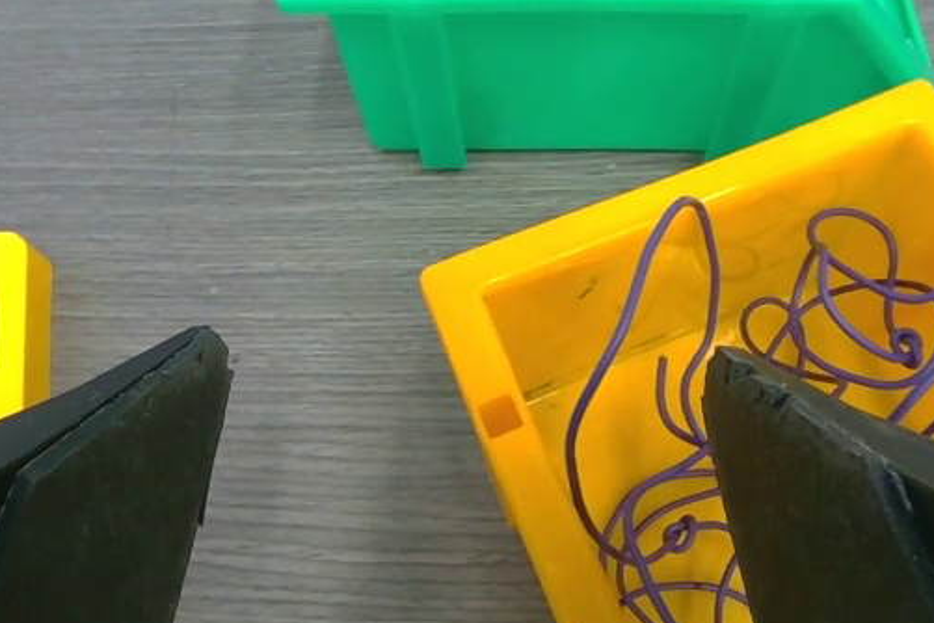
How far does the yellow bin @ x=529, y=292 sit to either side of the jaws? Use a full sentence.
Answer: The left/right gap between the gripper fingers and the yellow bin @ x=529, y=292 measures 1.3 cm to the right.
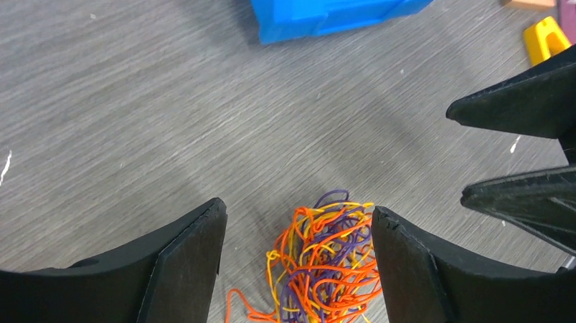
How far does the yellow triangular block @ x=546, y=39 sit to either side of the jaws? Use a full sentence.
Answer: The left/right gap between the gripper fingers and the yellow triangular block @ x=546, y=39 measures 29.4 cm to the right.
